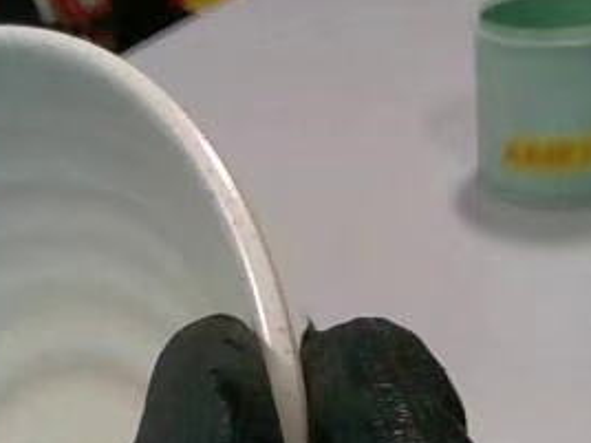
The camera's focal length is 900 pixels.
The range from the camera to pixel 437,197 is forty-three centimetres.
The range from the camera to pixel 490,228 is forty centimetres.
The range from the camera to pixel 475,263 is thirty-eight centimetres.
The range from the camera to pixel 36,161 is fourteen centimetres.
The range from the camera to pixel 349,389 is eight centimetres.
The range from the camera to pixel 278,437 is eight centimetres.
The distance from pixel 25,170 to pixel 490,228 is twenty-nine centimetres.
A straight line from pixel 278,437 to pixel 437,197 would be thirty-seven centimetres long.
